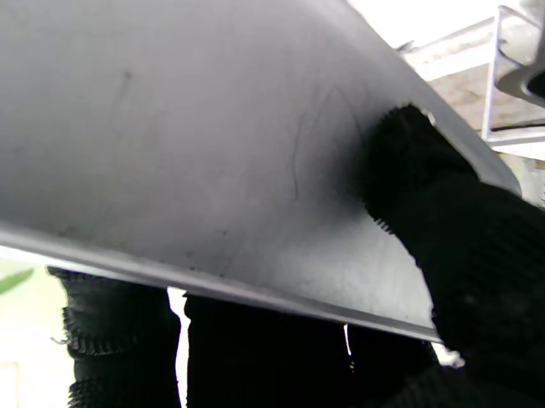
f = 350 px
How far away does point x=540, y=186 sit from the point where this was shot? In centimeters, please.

133.8 centimeters

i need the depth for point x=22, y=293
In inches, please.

23.7 inches

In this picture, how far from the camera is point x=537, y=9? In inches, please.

8.5 inches

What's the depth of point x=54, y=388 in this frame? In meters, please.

0.610 meters

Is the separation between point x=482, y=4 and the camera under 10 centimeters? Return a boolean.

false

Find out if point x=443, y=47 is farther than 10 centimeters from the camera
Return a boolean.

true

